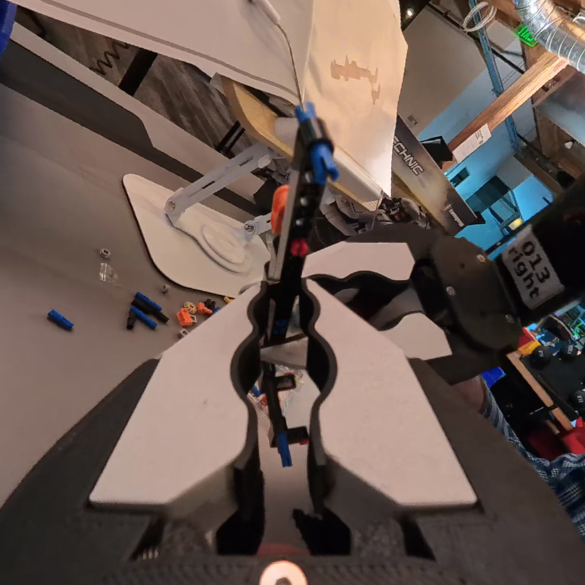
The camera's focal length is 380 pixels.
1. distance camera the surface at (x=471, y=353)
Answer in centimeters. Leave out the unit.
20.1
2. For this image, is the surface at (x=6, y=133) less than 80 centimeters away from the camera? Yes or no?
Yes.
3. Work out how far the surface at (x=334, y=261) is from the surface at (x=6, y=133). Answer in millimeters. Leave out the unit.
328
